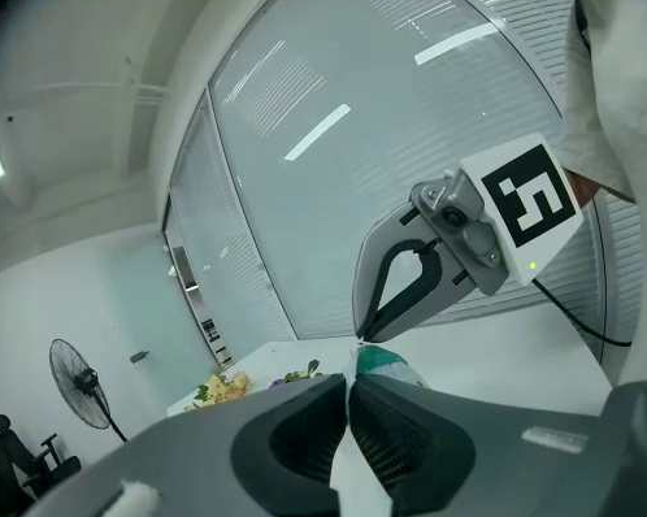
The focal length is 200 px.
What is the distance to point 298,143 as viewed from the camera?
2.075 feet

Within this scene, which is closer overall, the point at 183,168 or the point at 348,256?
the point at 348,256

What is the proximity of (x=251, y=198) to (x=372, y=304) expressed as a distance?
83.6cm

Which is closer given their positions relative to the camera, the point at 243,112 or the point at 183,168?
the point at 243,112

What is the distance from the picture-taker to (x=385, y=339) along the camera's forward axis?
0.479 ft

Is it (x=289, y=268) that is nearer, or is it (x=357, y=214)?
(x=357, y=214)

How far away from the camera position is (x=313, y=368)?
26.6 centimetres

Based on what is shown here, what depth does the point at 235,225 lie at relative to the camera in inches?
37.39

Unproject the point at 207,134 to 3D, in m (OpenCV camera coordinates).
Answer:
(-0.700, -0.740, 1.008)

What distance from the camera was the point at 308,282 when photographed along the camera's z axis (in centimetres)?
73.7

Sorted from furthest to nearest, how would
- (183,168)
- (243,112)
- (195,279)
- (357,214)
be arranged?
1. (195,279)
2. (183,168)
3. (243,112)
4. (357,214)

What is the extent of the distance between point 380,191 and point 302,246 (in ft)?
1.120

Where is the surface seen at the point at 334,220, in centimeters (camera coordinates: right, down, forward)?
(3.3, -12.1, 61.1)

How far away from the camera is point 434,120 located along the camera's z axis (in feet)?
1.237

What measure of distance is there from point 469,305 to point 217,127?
1338 mm

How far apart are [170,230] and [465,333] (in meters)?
2.922

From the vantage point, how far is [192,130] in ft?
3.756

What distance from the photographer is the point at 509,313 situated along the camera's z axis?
12.74 inches

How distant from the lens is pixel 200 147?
108.5 centimetres

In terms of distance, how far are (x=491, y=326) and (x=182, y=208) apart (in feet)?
6.524

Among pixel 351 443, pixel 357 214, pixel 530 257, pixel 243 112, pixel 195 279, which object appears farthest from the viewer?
pixel 195 279

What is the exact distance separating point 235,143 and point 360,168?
677mm

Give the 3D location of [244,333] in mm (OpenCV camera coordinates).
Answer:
(-522, 477, 1196)
